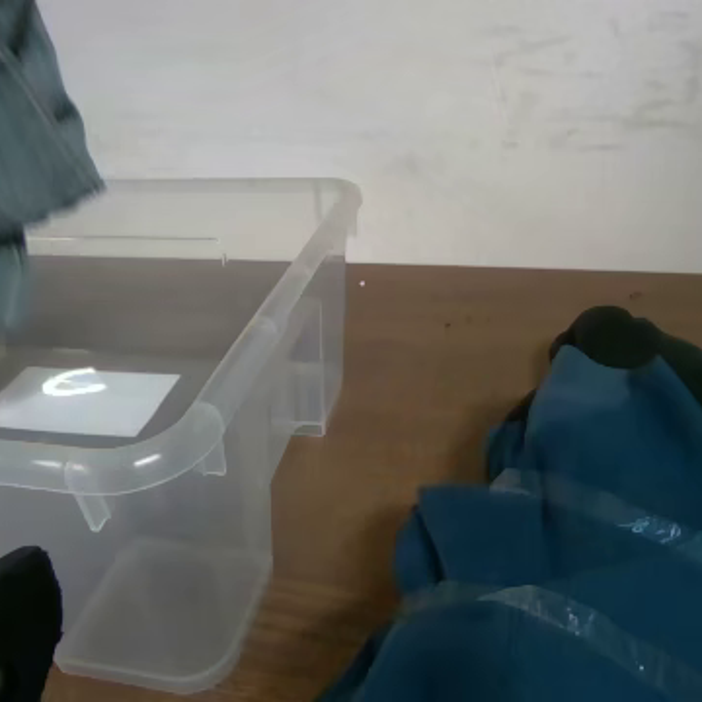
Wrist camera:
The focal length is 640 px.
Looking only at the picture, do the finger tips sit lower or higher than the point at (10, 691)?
higher
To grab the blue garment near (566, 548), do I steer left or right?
right
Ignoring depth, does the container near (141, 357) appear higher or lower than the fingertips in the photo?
higher
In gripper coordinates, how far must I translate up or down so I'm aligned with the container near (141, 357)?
down by 136 mm
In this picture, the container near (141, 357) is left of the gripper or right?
left
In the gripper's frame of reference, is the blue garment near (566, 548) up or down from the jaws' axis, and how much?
down by 89 mm
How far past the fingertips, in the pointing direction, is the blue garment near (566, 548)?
about 105 mm
